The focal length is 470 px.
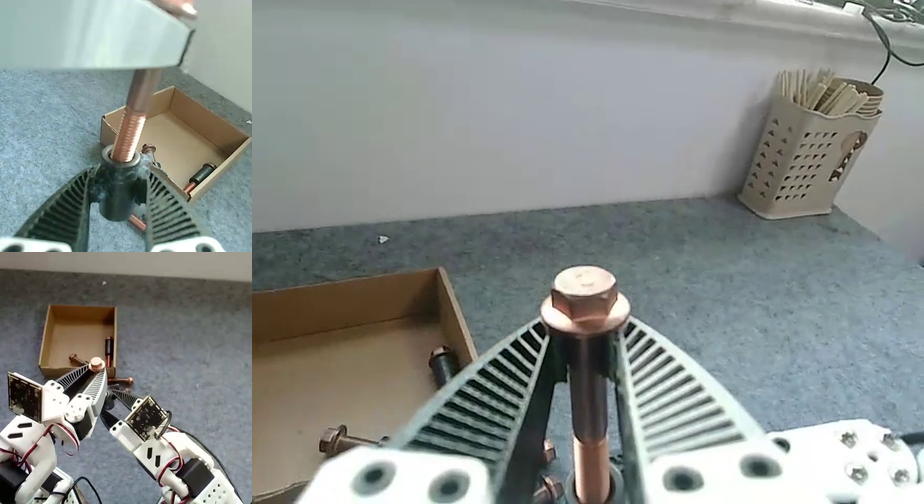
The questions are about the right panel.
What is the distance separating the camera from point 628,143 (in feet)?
1.89

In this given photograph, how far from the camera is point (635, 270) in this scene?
51.7 cm

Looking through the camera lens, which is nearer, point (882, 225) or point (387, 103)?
point (387, 103)

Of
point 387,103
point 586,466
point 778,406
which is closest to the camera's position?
point 586,466

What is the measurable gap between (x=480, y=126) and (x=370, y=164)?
0.11 metres

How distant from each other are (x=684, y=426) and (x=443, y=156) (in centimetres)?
45.2

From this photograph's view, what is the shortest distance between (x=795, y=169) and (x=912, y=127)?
28.9 centimetres

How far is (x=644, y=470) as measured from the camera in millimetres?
78

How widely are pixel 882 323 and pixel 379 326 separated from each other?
509 millimetres

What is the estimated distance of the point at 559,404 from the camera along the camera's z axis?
36.1 centimetres

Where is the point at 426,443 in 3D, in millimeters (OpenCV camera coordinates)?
(-29, 34, 85)

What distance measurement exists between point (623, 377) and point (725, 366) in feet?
1.15

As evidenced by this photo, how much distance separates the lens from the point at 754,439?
0.08 m

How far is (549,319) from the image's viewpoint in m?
0.12

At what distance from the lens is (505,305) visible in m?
0.44

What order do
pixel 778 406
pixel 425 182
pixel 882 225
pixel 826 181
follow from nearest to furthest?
pixel 778 406 < pixel 425 182 < pixel 826 181 < pixel 882 225

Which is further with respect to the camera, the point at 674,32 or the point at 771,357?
the point at 674,32

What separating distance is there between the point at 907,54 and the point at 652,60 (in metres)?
0.39

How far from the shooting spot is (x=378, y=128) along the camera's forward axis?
1.458ft

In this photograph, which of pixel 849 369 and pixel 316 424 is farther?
pixel 849 369

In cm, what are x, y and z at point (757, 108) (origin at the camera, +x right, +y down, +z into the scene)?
(22.3, -18.8, 62.8)

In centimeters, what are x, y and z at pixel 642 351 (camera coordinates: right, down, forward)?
(1.3, 2.4, 11.2)

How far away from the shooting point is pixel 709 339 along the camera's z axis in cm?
45.1
